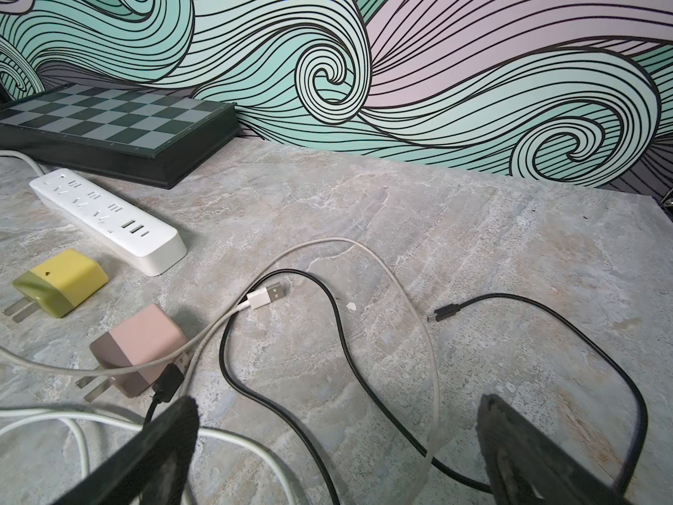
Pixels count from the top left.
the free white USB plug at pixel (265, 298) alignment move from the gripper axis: 56 mm left, then 50 mm down
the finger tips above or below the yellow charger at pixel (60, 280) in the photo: Below
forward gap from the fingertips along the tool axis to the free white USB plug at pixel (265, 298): 131 mm
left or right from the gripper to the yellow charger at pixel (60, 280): Left
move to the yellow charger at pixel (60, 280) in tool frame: 222 mm left, then 36 mm down, then 131 mm forward
